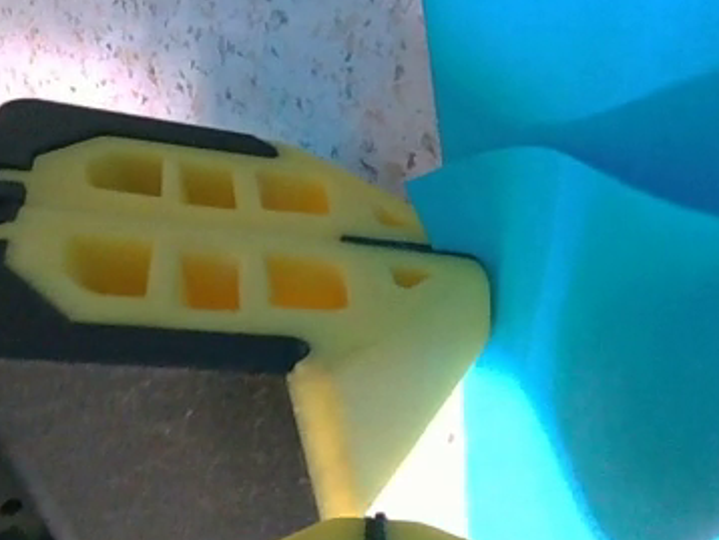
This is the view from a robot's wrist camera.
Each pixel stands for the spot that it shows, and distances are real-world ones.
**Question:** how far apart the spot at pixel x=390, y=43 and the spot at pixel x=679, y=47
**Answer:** Roughly 49 mm

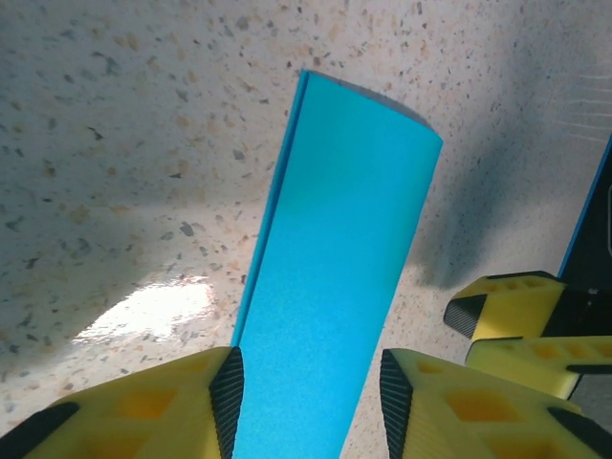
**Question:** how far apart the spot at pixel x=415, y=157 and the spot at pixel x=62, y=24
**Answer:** Roughly 138 mm

